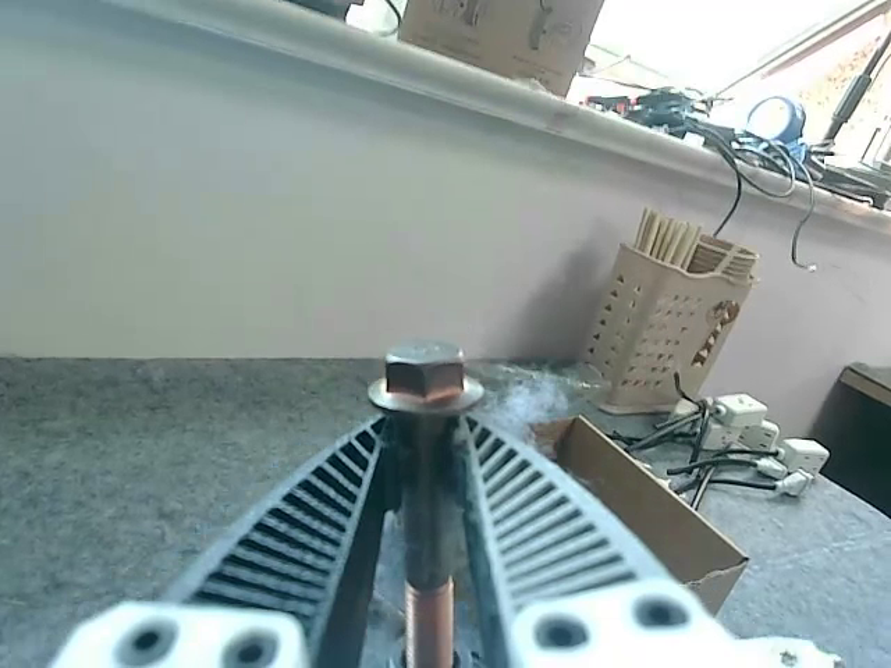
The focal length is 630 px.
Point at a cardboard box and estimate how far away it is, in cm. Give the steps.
Location: (700, 557)
Endpoints: (560, 422), (732, 586)
Span in pixels = √((732 - 560)² + (586 - 422)²) = 238 px
Real span ≈ 15.7 cm
Depth = focal length × real span / span in pixels = 630 × 15.7 / 238 = 41.6 cm
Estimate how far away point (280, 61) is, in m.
0.43
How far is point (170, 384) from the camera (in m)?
0.45
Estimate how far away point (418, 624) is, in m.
0.14
